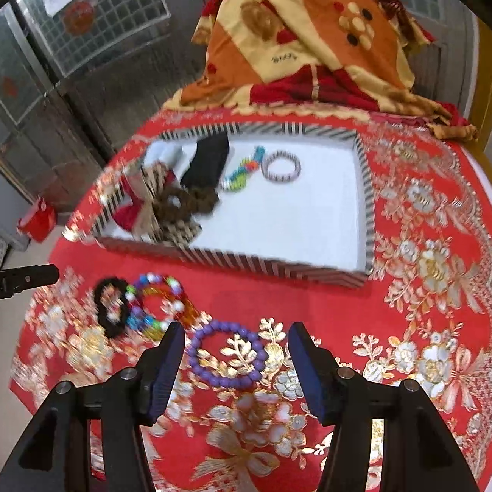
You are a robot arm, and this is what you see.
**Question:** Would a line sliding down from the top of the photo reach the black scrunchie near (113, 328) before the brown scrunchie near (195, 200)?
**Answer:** no

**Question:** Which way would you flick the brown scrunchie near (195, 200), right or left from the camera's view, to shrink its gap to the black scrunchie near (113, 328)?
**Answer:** left

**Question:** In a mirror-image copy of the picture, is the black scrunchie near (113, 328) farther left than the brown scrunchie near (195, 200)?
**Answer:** no

